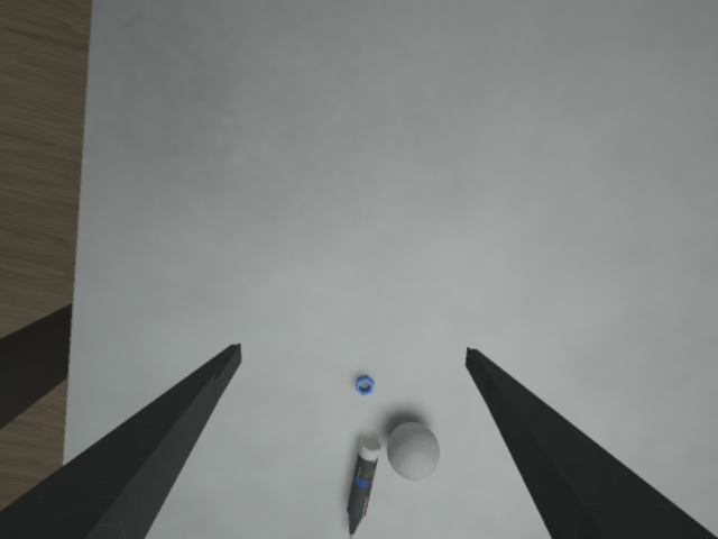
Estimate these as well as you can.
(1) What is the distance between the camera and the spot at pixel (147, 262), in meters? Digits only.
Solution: 0.268
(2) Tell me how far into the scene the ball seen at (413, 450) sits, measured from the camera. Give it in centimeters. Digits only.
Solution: 27.5
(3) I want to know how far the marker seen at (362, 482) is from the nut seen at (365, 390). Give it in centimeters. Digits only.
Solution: 7.4
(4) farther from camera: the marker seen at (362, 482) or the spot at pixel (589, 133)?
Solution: marker seen at (362, 482)
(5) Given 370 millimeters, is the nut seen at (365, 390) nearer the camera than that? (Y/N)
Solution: Y
